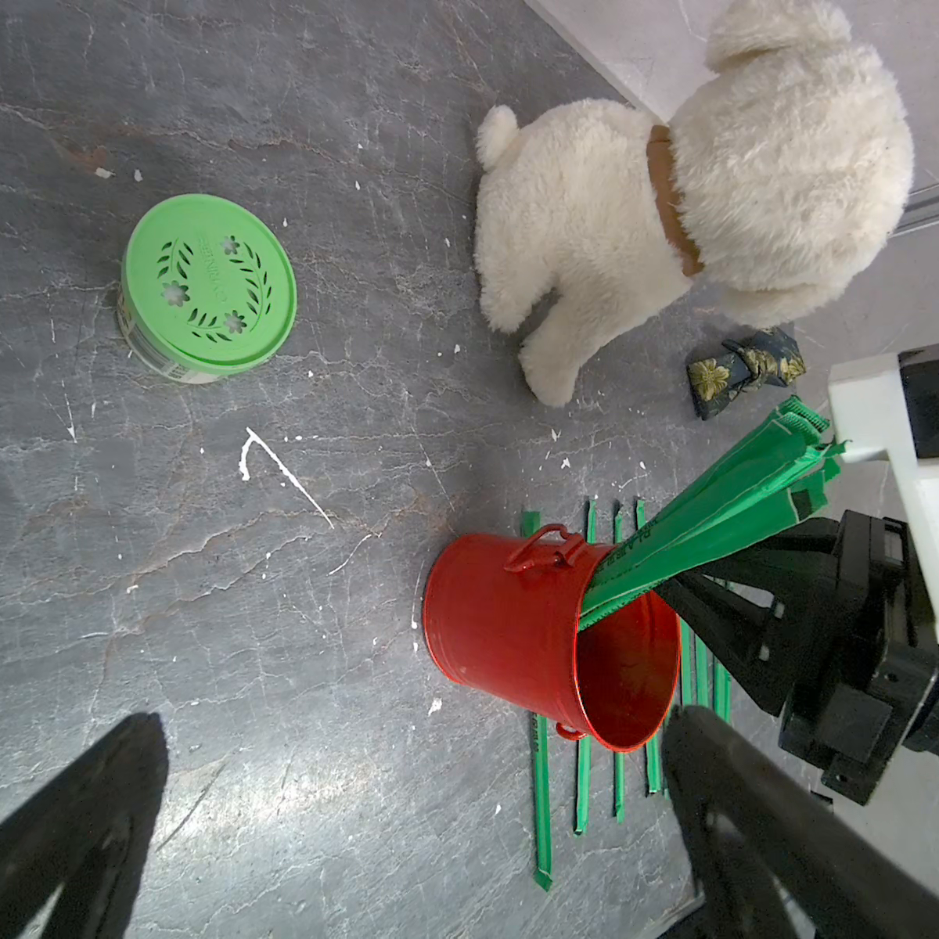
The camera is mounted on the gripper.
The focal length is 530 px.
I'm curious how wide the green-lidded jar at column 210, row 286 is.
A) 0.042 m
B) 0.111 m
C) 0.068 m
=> C
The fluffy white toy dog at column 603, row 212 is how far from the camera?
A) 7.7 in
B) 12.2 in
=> B
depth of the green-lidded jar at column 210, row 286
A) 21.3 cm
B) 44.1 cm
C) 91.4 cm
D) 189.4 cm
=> A
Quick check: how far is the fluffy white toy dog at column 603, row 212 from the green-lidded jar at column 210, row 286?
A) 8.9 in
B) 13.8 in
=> A
